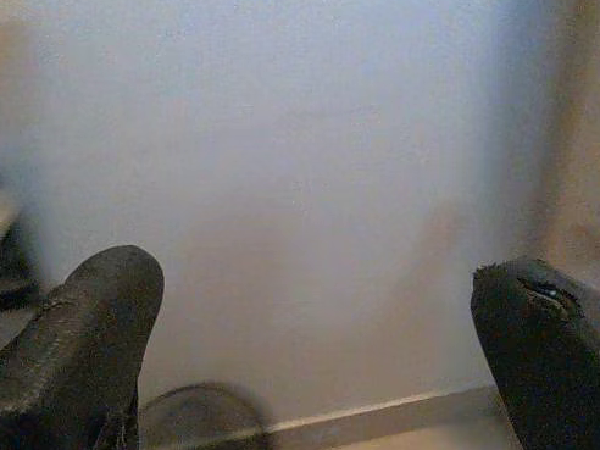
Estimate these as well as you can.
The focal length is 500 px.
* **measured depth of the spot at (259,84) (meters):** 0.547
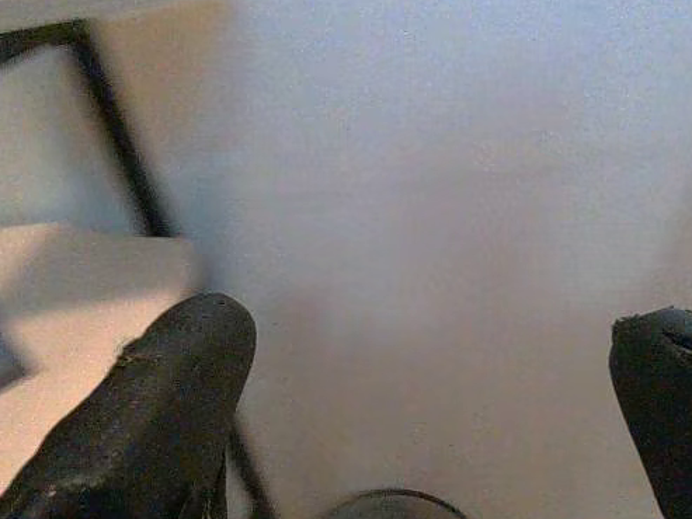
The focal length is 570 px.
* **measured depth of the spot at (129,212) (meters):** 0.446
